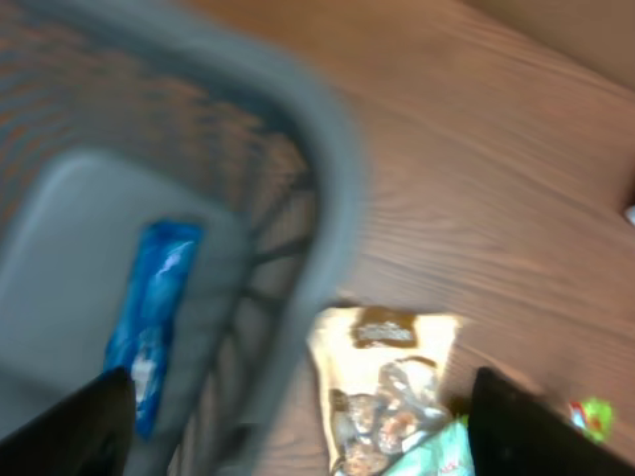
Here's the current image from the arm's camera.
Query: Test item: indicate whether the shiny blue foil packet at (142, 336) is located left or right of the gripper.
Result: Left, as far as I can tell.
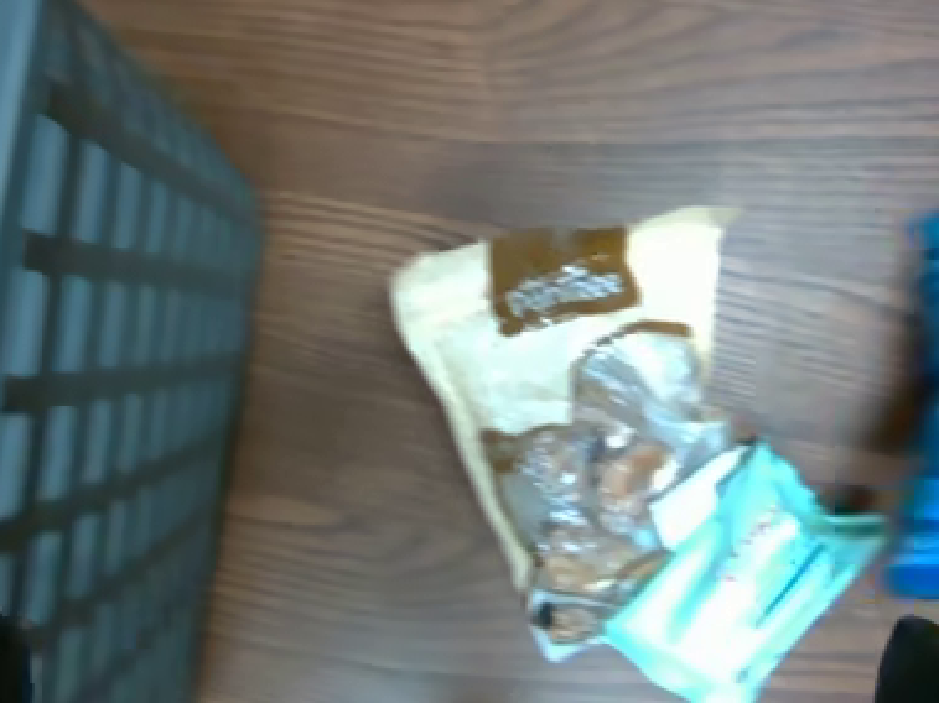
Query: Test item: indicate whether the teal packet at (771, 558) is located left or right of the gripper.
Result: Right, as far as I can tell.
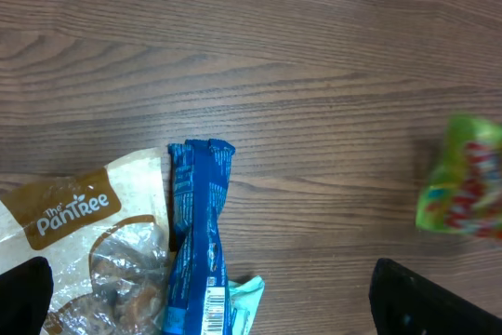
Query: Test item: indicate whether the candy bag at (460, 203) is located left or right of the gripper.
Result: Right, as far as I can tell.
